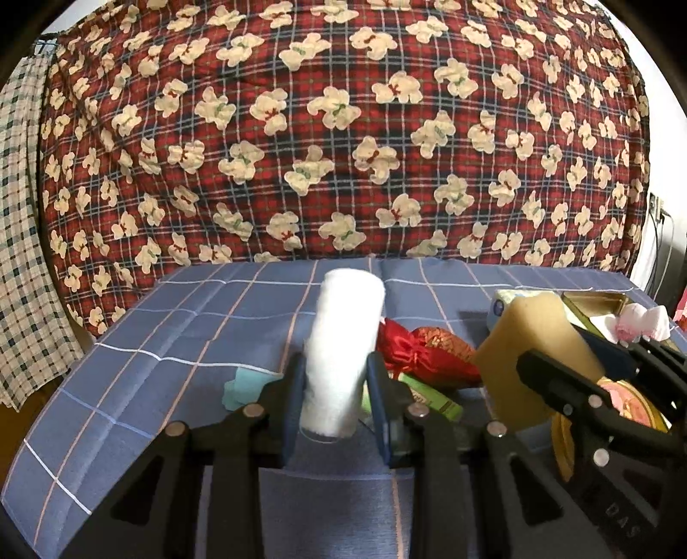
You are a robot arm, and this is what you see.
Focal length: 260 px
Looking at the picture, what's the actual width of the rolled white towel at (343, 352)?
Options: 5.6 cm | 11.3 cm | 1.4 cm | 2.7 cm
2.7 cm
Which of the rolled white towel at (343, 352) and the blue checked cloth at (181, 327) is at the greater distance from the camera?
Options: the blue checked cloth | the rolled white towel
the blue checked cloth
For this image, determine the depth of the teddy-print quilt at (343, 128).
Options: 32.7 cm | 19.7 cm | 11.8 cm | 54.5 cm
32.7 cm
